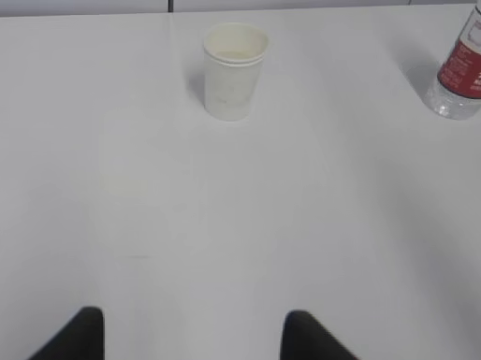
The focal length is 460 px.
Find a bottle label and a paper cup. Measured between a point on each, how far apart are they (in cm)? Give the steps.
Bottle label: at (464, 72), depth ≈ 50.7 cm
Paper cup: at (233, 46), depth ≈ 52.0 cm
Difference in the image plane ≈ 25.3 cm
Depth difference = 52.0 - 50.7 = 1.3 cm
Total distance = √(difference in the image plane² + depth difference²) = √(25.3² + 1.3²) = 25.3 cm
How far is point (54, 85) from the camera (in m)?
0.56
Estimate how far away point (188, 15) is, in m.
0.67
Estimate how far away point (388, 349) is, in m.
0.36
